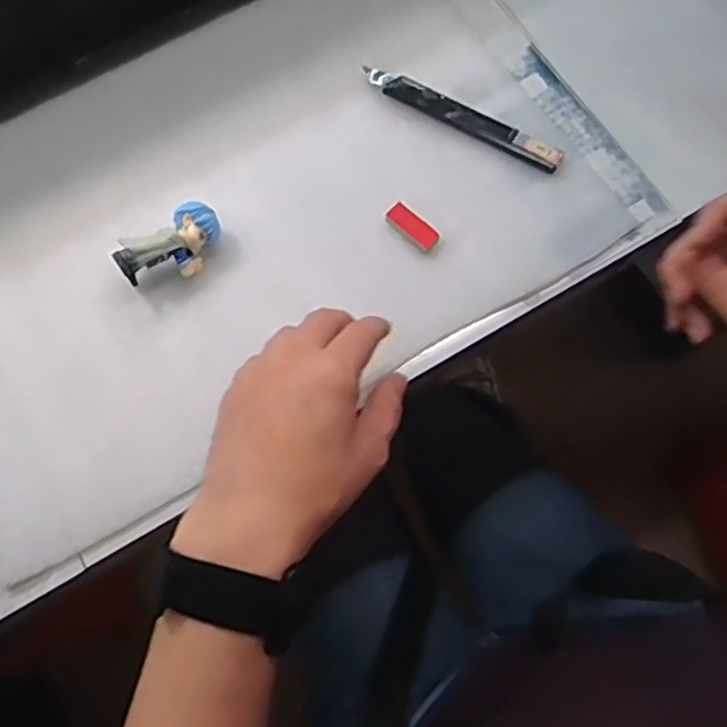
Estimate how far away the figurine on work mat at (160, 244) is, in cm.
41.6
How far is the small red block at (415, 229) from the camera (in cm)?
43.1
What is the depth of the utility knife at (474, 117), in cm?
45.0
